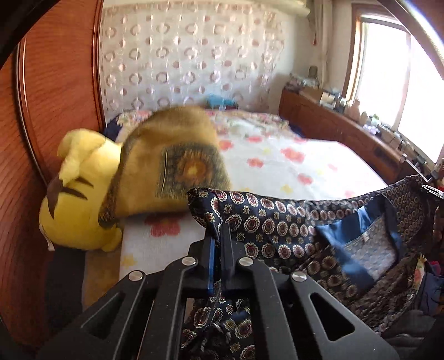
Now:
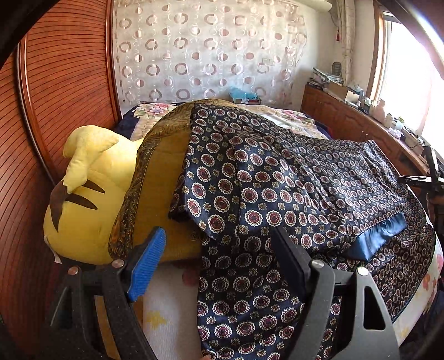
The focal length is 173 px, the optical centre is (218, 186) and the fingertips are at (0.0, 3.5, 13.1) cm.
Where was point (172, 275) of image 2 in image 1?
[143, 229]
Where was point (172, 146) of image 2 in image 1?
[150, 142]
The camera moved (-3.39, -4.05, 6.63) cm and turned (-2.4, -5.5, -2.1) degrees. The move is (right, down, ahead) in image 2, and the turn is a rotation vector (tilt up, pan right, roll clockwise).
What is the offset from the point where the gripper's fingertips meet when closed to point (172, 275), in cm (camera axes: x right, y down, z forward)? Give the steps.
Same point in image 1: (143, 229)
Lens distortion: too large to triangulate
Estimated depth ~ 14.3 cm
Right of the camera ~ -4.3 cm
Down from the camera ~ 8.4 cm
Offset = (right, down, depth) - fingertips = (-4.3, 8.4, 14.3) - (0.0, 3.5, 13.1) = (-4.3, 4.9, 1.2) cm
Between the fingers? no
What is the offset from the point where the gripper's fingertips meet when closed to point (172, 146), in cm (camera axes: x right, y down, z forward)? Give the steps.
Same point in image 1: (150, 142)
Lens distortion: too large to triangulate
Estimated depth ~ 21.5 cm
Right of the camera ~ -5.9 cm
Down from the camera ~ -5.2 cm
Offset = (right, down, depth) - fingertips = (-5.9, -5.2, 21.5) - (0.0, 3.5, 13.1) = (-5.9, -8.7, 8.4) cm
Between the fingers? no
